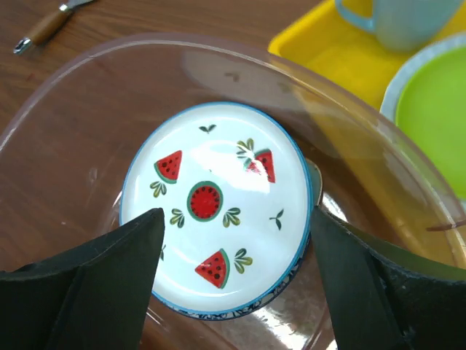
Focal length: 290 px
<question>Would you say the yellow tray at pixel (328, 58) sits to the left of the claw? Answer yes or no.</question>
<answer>no</answer>
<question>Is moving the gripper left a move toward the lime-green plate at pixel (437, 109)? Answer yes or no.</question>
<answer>no</answer>
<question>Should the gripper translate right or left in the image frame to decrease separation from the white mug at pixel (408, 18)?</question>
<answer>right</answer>
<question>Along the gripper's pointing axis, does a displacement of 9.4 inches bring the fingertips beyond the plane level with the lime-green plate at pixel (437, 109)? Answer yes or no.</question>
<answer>yes</answer>
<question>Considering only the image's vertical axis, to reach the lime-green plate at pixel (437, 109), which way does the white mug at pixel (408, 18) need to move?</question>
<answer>down</answer>
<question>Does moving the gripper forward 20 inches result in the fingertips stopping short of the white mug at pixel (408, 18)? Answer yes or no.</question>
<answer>no</answer>
